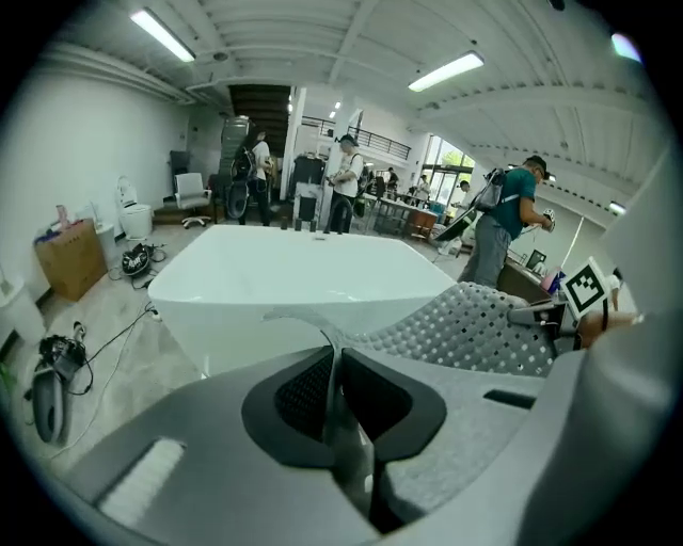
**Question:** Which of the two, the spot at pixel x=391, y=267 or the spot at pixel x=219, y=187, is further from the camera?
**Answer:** spot at pixel x=219, y=187

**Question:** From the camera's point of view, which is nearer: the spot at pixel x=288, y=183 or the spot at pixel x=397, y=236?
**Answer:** spot at pixel x=288, y=183

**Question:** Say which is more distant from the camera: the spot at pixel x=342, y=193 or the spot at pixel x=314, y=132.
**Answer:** spot at pixel x=314, y=132

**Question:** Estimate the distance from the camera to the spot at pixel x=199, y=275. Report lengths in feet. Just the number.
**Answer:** 1.6

